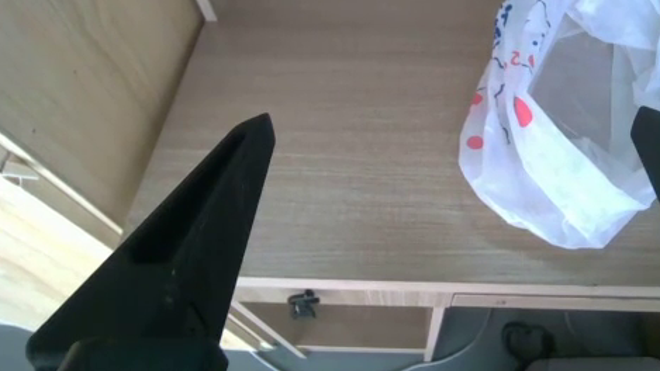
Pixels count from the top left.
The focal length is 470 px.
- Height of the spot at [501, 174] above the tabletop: 1.8 inches
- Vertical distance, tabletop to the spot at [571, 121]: 0.0 inches
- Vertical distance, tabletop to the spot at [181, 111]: 0.0 inches
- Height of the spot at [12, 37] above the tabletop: 6.4 inches
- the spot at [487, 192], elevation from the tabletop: 1.6 inches
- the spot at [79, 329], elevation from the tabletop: 12.9 inches
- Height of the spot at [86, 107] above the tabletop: 3.0 inches
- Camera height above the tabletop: 15.8 inches
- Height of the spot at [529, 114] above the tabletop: 4.0 inches
